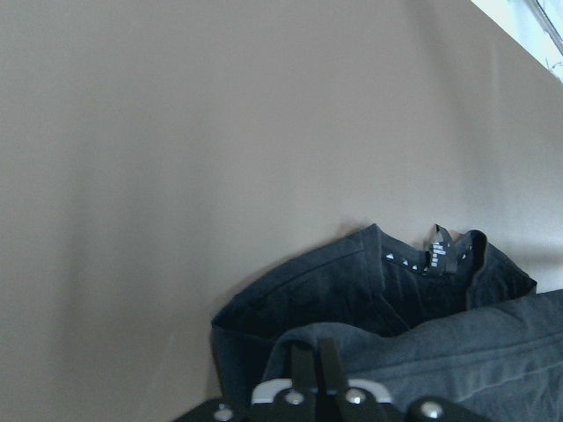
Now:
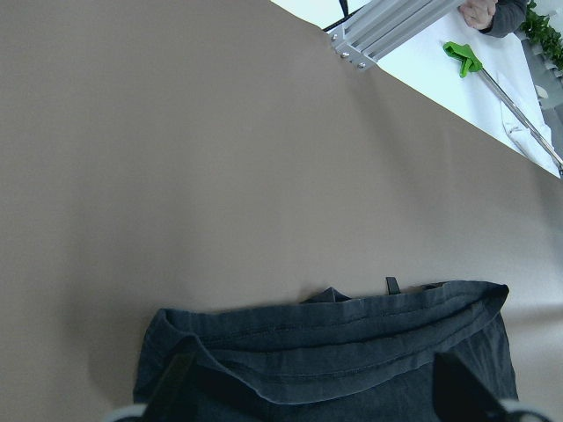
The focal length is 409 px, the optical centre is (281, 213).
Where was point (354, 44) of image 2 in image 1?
out of view
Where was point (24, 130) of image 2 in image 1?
out of view
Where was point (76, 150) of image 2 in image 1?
out of view
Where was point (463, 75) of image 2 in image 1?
out of view
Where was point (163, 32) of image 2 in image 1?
out of view
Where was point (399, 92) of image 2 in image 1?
out of view
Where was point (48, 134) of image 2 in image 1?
out of view
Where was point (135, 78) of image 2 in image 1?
out of view
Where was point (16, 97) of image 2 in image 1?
out of view
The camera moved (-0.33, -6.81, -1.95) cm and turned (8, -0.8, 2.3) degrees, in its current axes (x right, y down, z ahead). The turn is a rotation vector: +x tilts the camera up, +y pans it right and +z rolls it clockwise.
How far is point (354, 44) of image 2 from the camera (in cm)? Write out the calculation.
In image 1: out of view, so can't triangulate
Estimated depth ≈ 53.0 cm
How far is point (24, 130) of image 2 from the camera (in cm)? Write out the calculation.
In image 1: out of view, so can't triangulate
Estimated depth ≈ 26.3 cm
